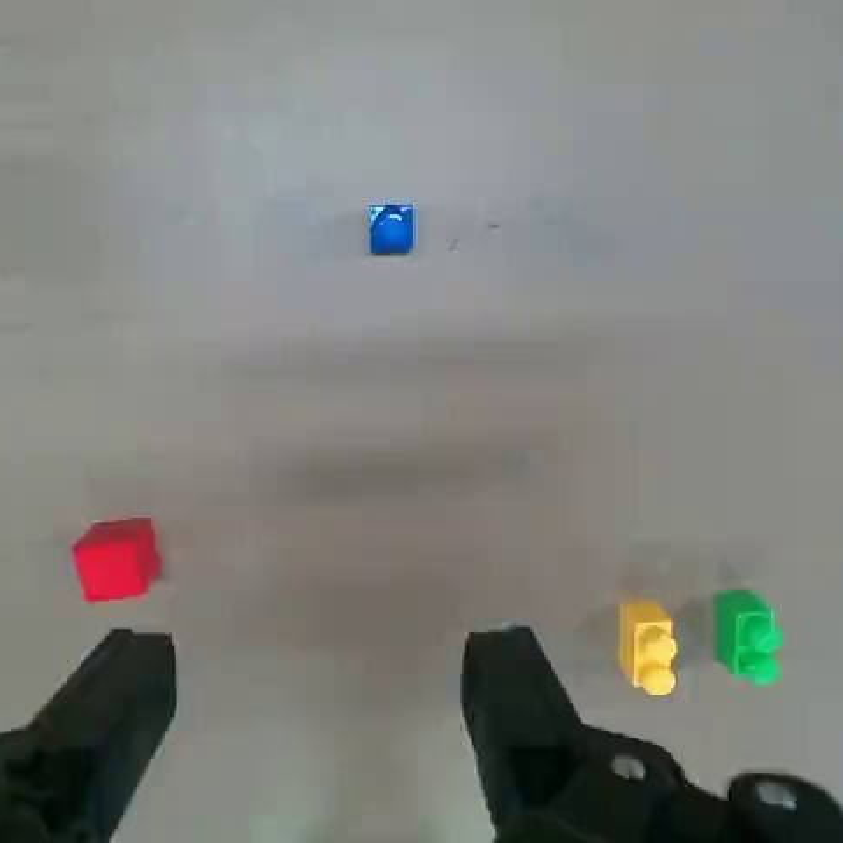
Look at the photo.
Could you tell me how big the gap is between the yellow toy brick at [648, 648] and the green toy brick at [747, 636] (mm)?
51 mm.
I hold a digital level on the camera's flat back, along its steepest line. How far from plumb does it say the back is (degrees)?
75 degrees.
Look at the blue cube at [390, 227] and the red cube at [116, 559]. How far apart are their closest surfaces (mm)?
281 mm.
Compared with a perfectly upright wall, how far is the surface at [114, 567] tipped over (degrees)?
88 degrees.
